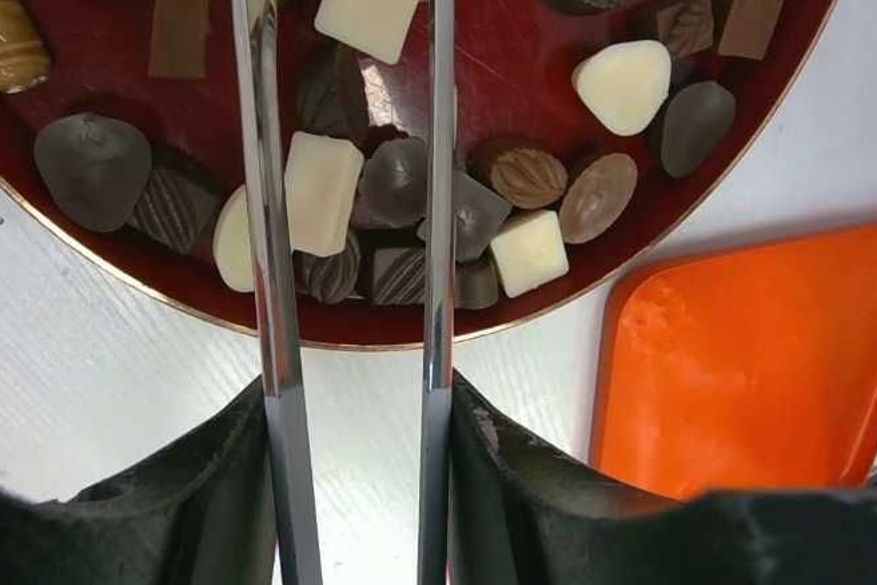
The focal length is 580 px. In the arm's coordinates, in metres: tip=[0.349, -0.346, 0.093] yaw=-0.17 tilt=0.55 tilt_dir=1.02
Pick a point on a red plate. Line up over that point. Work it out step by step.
Red plate: at (522, 43)
Going straight down, the gripper lands at: (322, 290)
Error right in the picture ≈ 0.074 m
Error up in the picture ≈ 0.082 m
Picture right, in the arm's axes = (cos(yaw), sin(yaw)) = (cos(-0.17), sin(-0.17)) = (0.986, -0.169)
Picture up, in the arm's axes = (-sin(yaw), cos(yaw)) = (0.169, 0.986)
Move = error right · picture right + error up · picture up = 0.074 · (0.986, -0.169) + 0.082 · (0.169, 0.986) = (0.087, 0.068) m
New position = tip + move = (0.349, -0.346) + (0.087, 0.068) = (0.436, -0.278) m
Distance to move = √(0.087² + 0.068²) = 0.110 m
Lined up before the move (within 0.02 m)? 0.110 ≥ 0.02, so no
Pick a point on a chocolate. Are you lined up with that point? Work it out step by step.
Chocolate: at (690, 127)
Going straight down, the gripper lands at: (322, 290)
Error right in the picture ≈ 0.137 m
Error up in the picture ≈ 0.054 m
Picture right, in the arm's axes = (cos(yaw), sin(yaw)) = (cos(-0.17), sin(-0.17)) = (0.986, -0.169)
Picture up, in the arm's axes = (-sin(yaw), cos(yaw)) = (0.169, 0.986)
Move = error right · picture right + error up · picture up = 0.137 · (0.986, -0.169) + 0.054 · (0.169, 0.986) = (0.144, 0.030) m
New position = tip + move = (0.349, -0.346) + (0.144, 0.030) = (0.493, -0.316) m
Distance to move = √(0.144² + 0.030²) = 0.147 m
Lined up (within 0.02 m)? 0.147 ≥ 0.02, so no
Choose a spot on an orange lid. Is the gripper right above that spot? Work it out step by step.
Orange lid: at (761, 334)
Going straight down, the gripper lands at: (322, 290)
Error right in the picture ≈ 0.222 m
Error up in the picture ≈ -0.049 m
Picture right, in the arm's axes = (cos(yaw), sin(yaw)) = (cos(-0.17), sin(-0.17)) = (0.986, -0.169)
Picture up, in the arm's axes = (-sin(yaw), cos(yaw)) = (0.169, 0.986)
Move = error right · picture right + error up · picture up = 0.222 · (0.986, -0.169) + (-0.049) · (0.169, 0.986) = (0.211, -0.086) m
New position = tip + move = (0.349, -0.346) + (0.211, -0.086) = (0.560, -0.432) m
Distance to move = √(0.211² + (-0.086)²) = 0.228 m
Lined up (within 0.02 m)? 0.228 ≥ 0.02, so no
